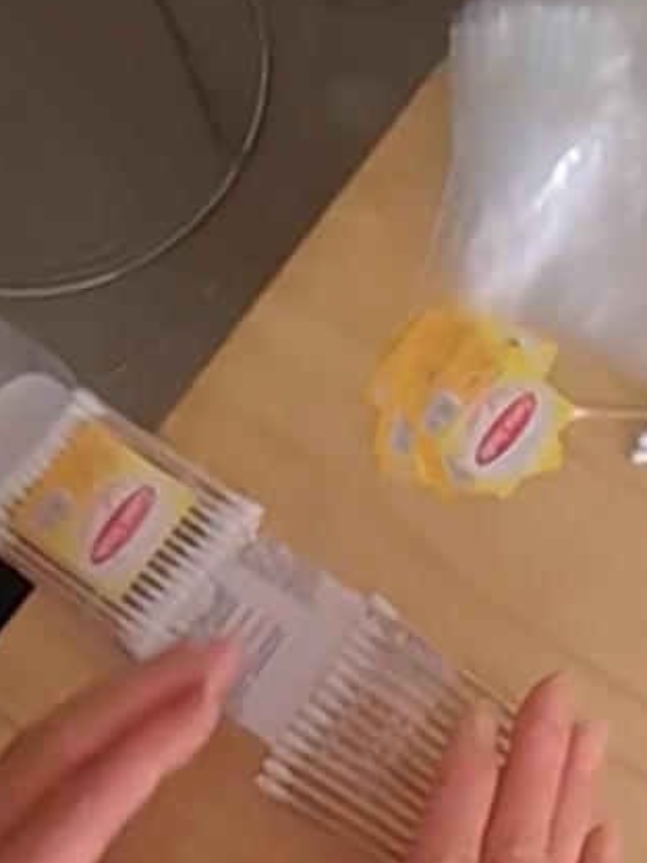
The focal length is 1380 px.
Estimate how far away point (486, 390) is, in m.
0.455
